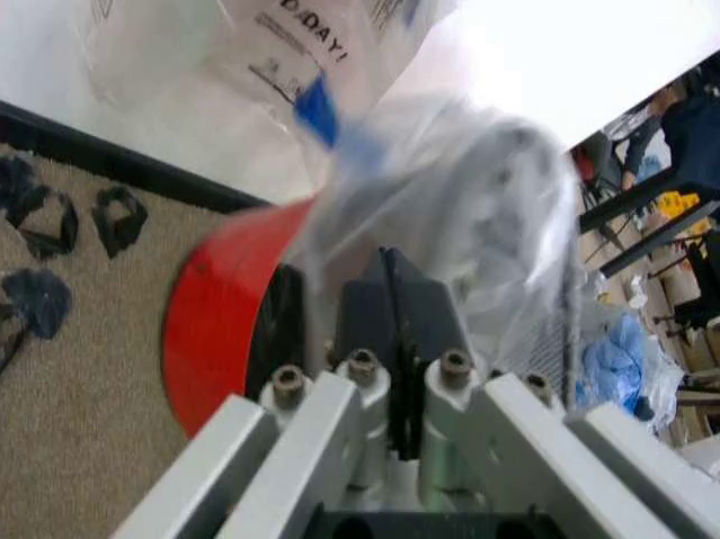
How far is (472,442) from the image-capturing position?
3.23 inches

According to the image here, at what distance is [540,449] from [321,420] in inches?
1.57

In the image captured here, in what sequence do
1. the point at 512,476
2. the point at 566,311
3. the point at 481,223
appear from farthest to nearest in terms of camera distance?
the point at 566,311
the point at 481,223
the point at 512,476

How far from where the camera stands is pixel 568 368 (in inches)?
10.69

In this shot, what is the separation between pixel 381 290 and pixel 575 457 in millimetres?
70

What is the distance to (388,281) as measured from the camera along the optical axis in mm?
127

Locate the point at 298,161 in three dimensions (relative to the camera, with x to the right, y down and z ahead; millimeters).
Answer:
(-88, -116, 520)

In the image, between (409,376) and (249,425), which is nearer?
(249,425)

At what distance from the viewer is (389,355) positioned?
0.100 m

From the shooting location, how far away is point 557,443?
6.4 centimetres

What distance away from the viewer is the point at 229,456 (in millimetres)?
66

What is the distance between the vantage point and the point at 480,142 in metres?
0.171

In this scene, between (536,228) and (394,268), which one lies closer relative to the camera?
(394,268)

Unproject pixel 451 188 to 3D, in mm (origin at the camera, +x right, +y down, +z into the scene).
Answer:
(43, -28, 170)

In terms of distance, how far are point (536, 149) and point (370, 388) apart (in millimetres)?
152

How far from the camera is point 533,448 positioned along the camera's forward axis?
64 mm

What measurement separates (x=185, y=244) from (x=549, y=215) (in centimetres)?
47.6

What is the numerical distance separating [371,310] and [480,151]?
94 mm

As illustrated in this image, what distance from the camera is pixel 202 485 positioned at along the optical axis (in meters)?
0.061

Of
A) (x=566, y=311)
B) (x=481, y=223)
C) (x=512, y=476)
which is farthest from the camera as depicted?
(x=566, y=311)

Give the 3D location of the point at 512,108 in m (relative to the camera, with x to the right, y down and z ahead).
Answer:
(0.212, -0.168, 0.506)

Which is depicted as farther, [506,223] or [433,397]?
[506,223]

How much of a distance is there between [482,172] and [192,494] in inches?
6.22
